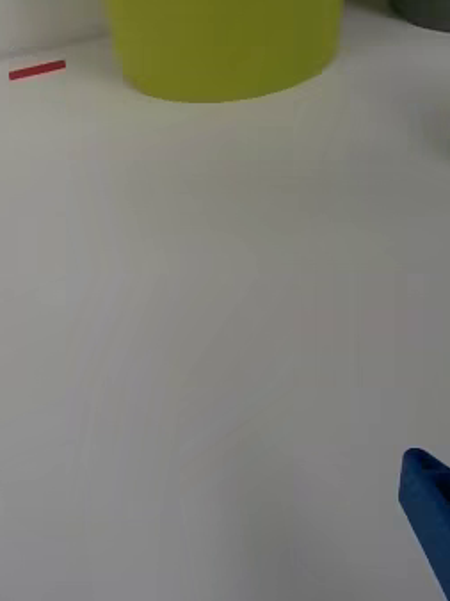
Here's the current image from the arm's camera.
[INFO] depth of the surface at (262, 404): 248 millimetres
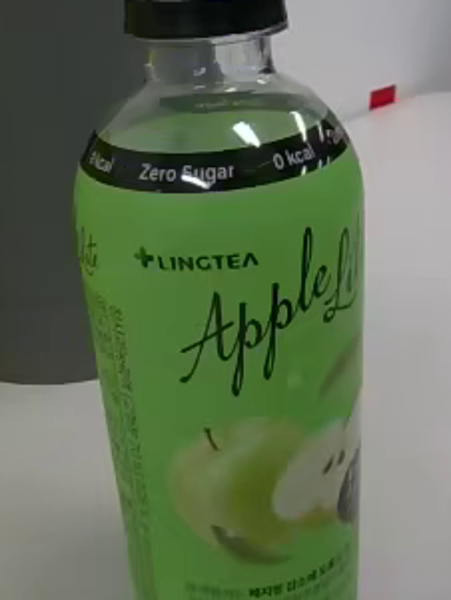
[INFO] depth of the PET bottle at (228, 349): 157 millimetres
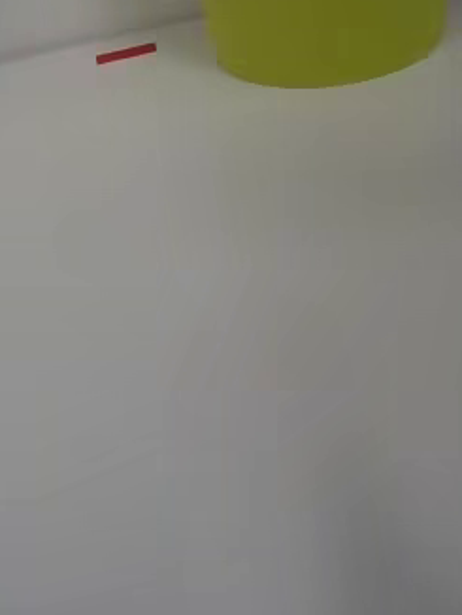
[INFO] depth of the surface at (229, 561): 207 millimetres
